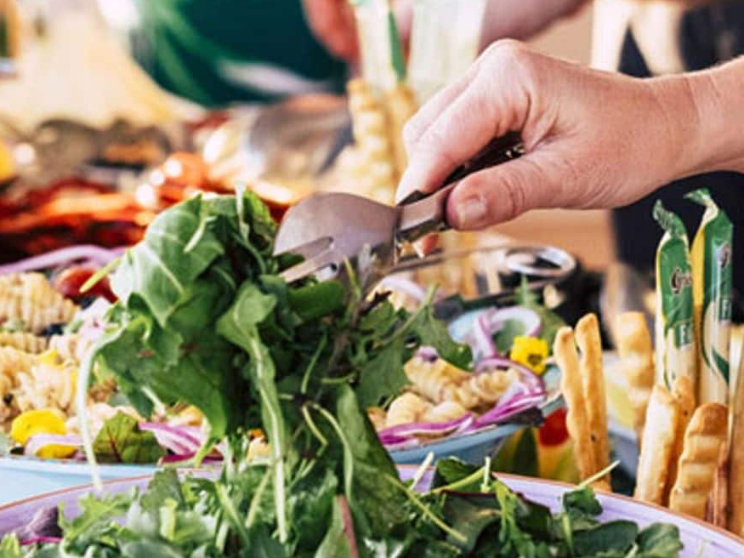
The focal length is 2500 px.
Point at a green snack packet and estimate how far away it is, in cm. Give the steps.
Position in the image: (712, 298)
Edge pixels: (709, 191), (716, 401)
Size in pixels = sqrt((716 - 709)**2 + (401 - 191)**2) = 210 px
Real size ~ 12.1 cm
Distance = focal length * real size / size in pixels = 2500 * 12.1 / 210 = 144.0 cm
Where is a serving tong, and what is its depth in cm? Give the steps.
Position in the image: (372, 223)
Edge pixels: (281, 275), (522, 151)
Size in pixels = sqrt((522 - 281)**2 + (275 - 151)**2) = 271 px
Real size ~ 14.2 cm
Distance = focal length * real size / size in pixels = 2500 * 14.2 / 271 = 131.0 cm
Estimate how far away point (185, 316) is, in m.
1.233
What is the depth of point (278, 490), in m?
1.228
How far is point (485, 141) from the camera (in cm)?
142.3
